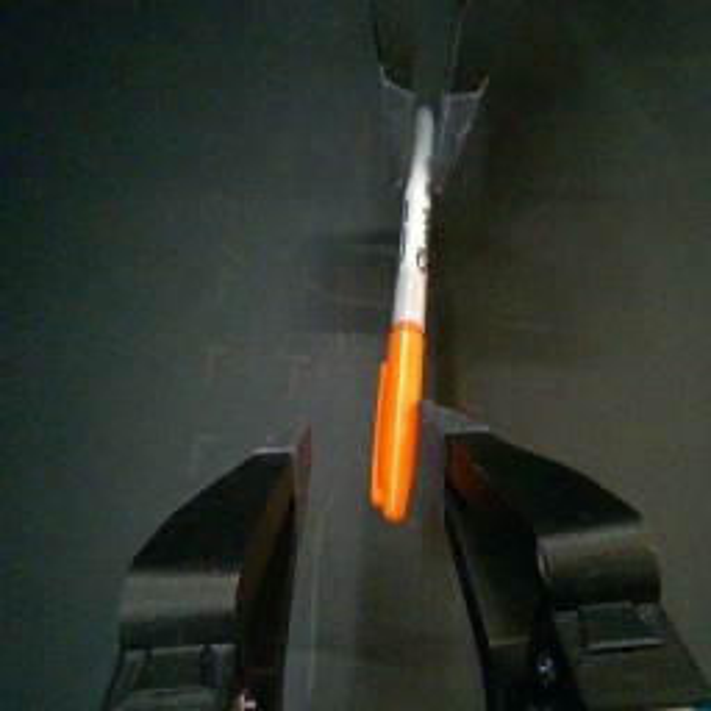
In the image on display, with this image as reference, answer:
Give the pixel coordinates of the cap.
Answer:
(395, 420)

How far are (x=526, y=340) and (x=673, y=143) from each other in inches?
6.71

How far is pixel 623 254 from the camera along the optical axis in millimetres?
277

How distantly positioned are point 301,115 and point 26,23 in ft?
0.839

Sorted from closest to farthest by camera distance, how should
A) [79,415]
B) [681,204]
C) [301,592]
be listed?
[301,592] < [79,415] < [681,204]

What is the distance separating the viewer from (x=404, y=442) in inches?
5.98

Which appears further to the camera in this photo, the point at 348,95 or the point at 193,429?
the point at 348,95

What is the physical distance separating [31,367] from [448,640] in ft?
0.875

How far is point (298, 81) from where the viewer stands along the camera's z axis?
335 millimetres

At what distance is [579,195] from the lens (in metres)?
0.293

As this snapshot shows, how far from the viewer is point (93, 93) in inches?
13.32

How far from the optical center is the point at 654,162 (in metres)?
0.301

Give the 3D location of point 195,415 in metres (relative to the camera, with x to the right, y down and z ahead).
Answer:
(-0.092, 0.024, 0.250)

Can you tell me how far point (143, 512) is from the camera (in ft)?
0.763

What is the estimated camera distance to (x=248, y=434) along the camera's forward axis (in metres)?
0.245

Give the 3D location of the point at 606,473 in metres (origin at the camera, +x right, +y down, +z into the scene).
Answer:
(0.136, 0.046, 0.233)

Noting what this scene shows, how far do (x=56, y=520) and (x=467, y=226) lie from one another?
10.84 inches
